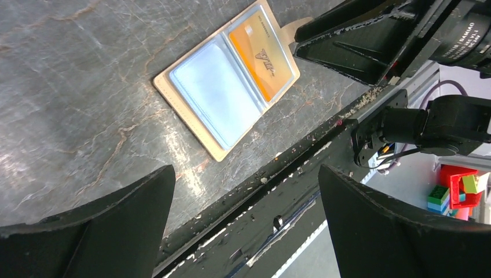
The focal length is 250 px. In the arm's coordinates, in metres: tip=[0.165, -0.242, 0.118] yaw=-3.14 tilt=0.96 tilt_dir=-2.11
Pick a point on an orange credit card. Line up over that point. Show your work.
Orange credit card: pixel (253, 39)
Spot straight below the gripper: (176, 149)
Offset right in the image ≈ 0.082 m
Offset up in the image ≈ 0.112 m
Image right, in the arm's axes = (cos(yaw), sin(yaw)) = (cos(-3.14), sin(-3.14)) = (-1.000, -0.002)
Image up, in the arm's axes = (-sin(yaw), cos(yaw)) = (0.002, -1.000)
Move = offset right · image right + offset up · image up = 0.082 · (-1.000, -0.002) + 0.112 · (0.002, -1.000) = (-0.082, -0.112) m
Target = tip + move = (0.165, -0.242) + (-0.082, -0.112) = (0.083, -0.354) m
Length of the move = √((-0.082)² + (-0.112)²) = 0.139 m
Lined up already (within 0.02 m)? 0.139 ≥ 0.02, so no
